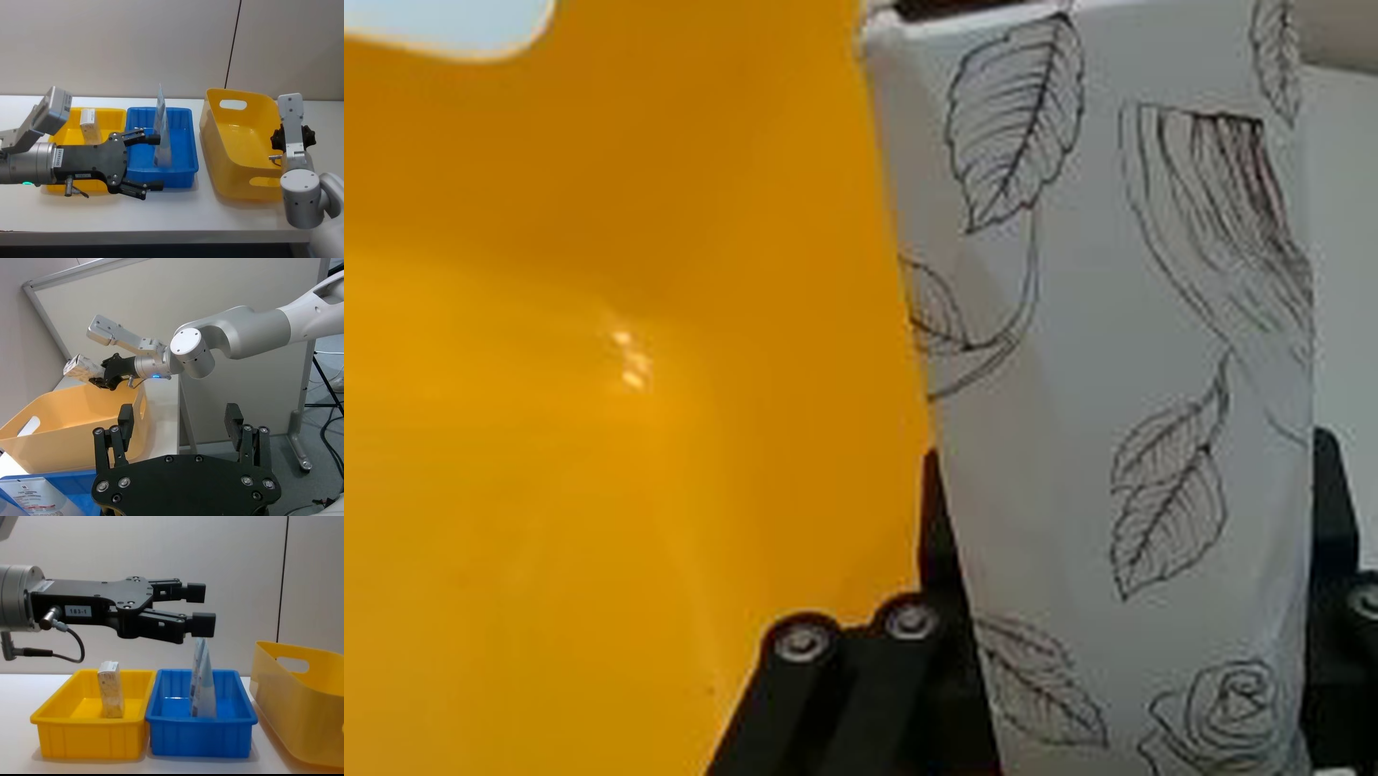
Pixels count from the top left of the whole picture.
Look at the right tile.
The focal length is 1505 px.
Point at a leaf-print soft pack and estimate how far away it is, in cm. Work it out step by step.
Position in the image: (1100, 334)
Edges: (923, 355), (1316, 333)
Span in the image = sqrt((1316 - 923)**2 + (355 - 333)**2) = 394 px
Actual span ~ 3.3 cm
Distance = focal length * actual span / span in the image = 1505 * 3.3 / 394 = 12.6 cm
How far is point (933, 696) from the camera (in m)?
0.150
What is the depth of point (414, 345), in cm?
30.6
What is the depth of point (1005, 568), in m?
0.136
